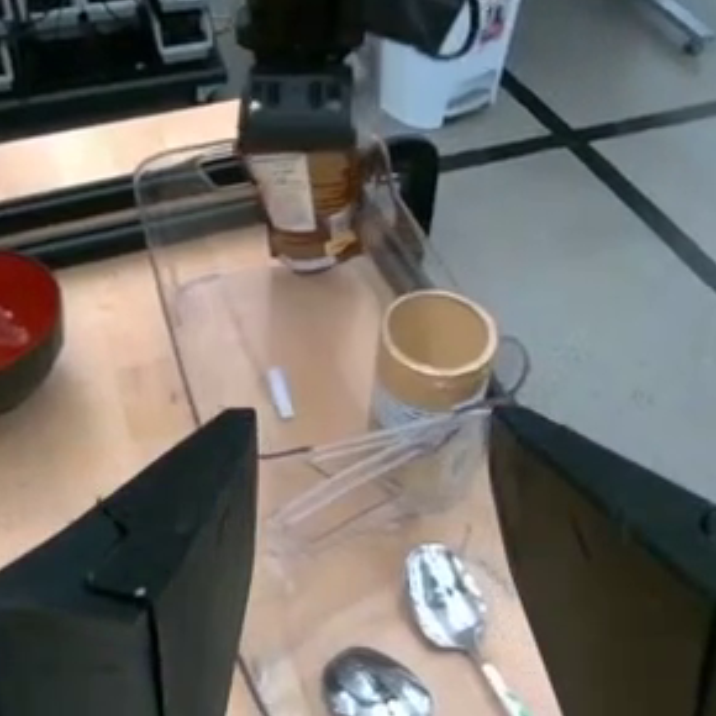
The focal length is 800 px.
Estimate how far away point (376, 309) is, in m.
0.569
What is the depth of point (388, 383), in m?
0.400
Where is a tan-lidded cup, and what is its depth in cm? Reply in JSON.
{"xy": [435, 329], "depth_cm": 40.5}
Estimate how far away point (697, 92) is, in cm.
243.5
